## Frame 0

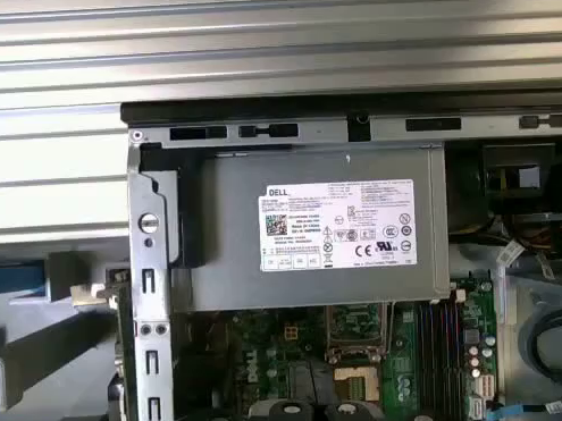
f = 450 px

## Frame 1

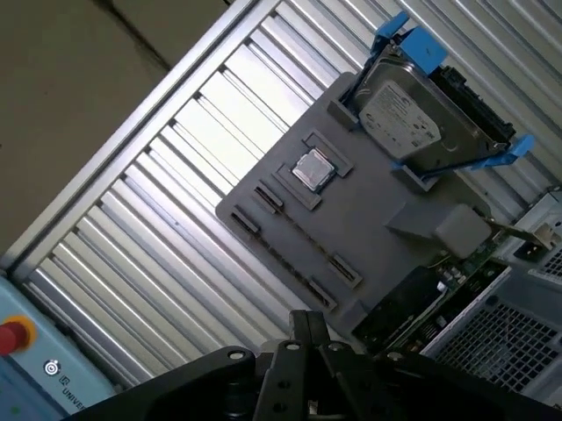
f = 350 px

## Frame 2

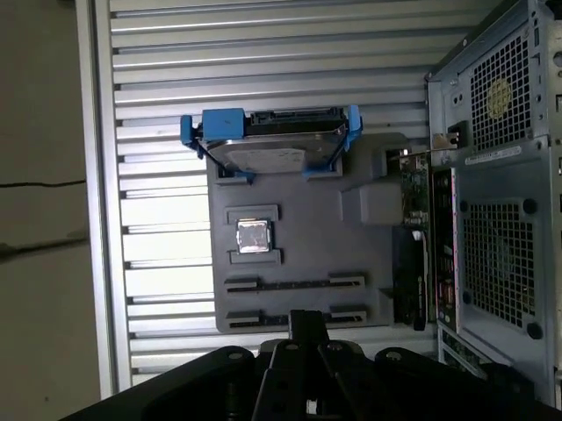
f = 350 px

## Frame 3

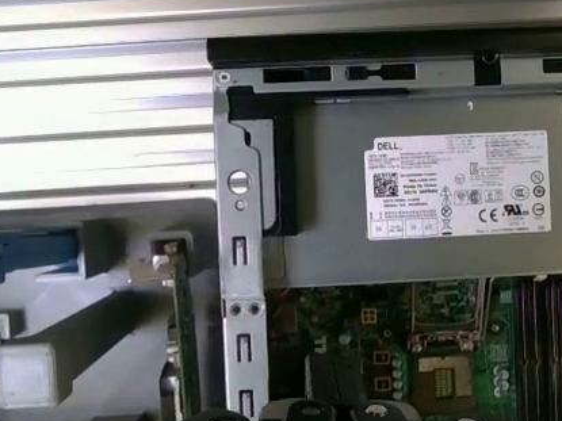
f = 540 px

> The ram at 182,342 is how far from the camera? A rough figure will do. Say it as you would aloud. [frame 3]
thirty centimetres
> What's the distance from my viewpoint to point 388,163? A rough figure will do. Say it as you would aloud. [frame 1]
thirty-six centimetres
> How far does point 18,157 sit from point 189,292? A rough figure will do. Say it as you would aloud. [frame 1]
one hundred thirteen centimetres
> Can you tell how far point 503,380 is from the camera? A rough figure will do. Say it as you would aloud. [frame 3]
thirty-six centimetres
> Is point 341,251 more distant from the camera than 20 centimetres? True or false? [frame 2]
true
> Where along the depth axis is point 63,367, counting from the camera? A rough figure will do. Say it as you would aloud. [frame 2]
one hundred twenty centimetres
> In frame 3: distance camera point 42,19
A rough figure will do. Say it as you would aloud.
thirty-eight centimetres
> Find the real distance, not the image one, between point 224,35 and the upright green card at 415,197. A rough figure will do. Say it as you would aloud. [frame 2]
twenty-seven centimetres
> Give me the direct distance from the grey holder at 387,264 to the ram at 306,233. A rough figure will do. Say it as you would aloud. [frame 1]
nine centimetres
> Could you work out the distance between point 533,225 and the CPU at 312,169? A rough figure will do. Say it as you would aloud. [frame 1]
twenty-four centimetres
